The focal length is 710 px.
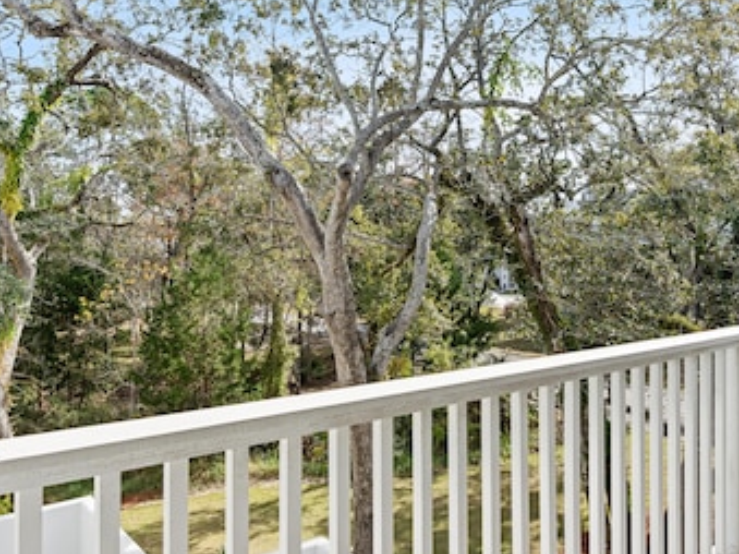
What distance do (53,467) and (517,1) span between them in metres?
7.07

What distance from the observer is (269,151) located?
309 inches

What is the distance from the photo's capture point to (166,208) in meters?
10.4

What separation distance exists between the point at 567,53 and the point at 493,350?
4.16m

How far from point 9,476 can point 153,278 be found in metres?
10.3

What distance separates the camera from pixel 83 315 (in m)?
11.0

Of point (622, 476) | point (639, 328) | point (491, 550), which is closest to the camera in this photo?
point (491, 550)

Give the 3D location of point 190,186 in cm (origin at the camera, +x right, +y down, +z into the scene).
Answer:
(-241, -124, 1000)

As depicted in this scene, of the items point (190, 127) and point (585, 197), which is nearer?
point (585, 197)

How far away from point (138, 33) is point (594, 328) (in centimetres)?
599

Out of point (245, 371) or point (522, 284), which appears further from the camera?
point (245, 371)

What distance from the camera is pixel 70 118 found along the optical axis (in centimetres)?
994

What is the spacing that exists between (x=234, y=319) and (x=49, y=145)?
3.50m

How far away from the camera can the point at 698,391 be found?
2603 millimetres

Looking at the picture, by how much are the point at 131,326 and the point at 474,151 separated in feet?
21.1

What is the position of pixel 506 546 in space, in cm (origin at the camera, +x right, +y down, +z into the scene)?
(142, 276, 732)

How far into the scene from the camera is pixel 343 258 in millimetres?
7839

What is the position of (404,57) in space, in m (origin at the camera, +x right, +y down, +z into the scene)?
(0.40, -2.43, 7.86)

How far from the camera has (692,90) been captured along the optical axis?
6737 millimetres

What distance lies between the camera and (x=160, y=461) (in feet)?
4.23

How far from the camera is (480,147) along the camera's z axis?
7.67m

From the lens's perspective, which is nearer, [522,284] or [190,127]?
[522,284]

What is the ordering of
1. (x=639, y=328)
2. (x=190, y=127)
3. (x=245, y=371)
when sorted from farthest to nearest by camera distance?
(x=245, y=371)
(x=190, y=127)
(x=639, y=328)
